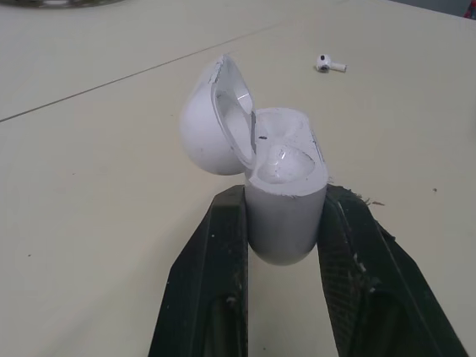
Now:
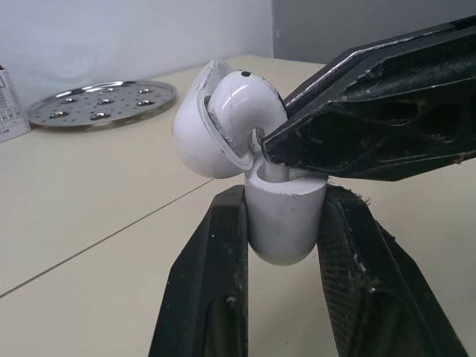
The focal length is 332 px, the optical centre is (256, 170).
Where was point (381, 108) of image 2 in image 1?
moved
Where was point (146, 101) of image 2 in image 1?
out of view
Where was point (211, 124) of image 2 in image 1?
moved
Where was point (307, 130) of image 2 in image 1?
moved
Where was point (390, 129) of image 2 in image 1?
moved
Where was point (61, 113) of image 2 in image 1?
out of view
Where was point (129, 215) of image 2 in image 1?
[87, 83]
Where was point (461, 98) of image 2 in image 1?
moved
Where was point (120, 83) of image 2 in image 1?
out of view
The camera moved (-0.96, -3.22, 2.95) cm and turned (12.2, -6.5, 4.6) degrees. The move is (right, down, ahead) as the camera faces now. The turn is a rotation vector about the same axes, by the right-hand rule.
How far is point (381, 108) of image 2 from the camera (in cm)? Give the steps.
Same point in image 1: it moved, so can't triangulate
Estimated depth ≈ 6.5 cm
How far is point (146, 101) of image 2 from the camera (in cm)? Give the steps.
Same point in image 1: out of view, so can't triangulate
Estimated depth ≈ 44.4 cm
